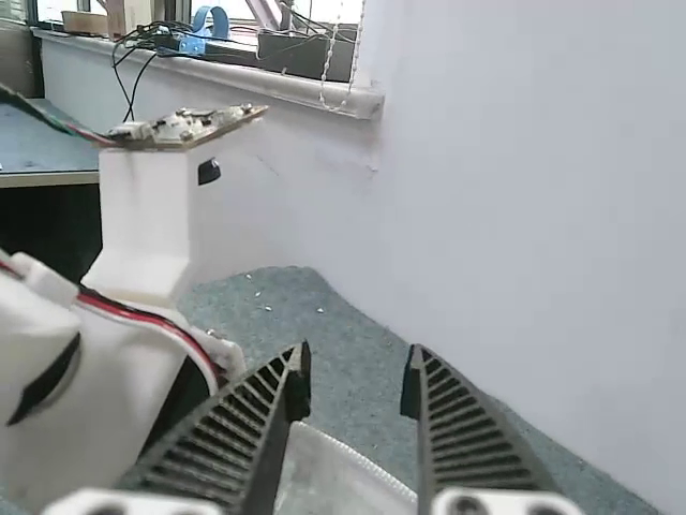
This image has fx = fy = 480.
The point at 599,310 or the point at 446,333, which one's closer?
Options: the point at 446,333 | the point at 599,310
the point at 599,310
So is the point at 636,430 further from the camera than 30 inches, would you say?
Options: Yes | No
No
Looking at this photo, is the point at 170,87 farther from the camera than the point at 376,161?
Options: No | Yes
Yes
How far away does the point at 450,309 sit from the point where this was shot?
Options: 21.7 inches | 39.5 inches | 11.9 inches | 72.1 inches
21.7 inches
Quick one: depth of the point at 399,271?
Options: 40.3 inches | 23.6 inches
23.6 inches
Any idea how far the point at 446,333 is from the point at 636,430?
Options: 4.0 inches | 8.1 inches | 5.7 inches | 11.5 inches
8.1 inches
